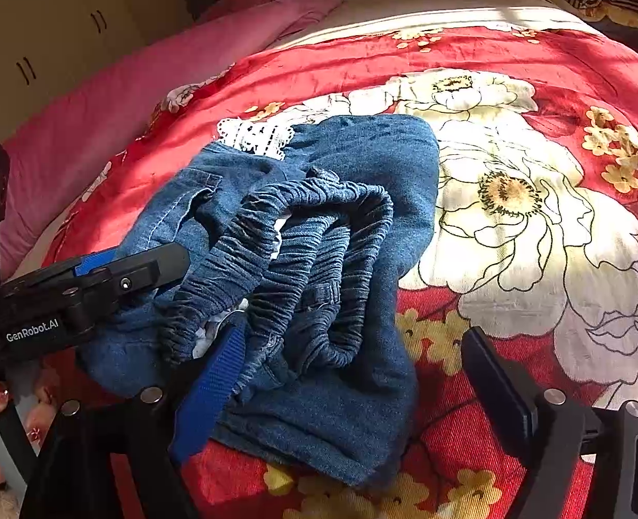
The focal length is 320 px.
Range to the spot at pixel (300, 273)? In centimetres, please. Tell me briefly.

About 12.3 cm.

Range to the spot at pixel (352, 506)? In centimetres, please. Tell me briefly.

About 10.1 cm.

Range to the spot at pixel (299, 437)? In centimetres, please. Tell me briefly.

About 10.5 cm.

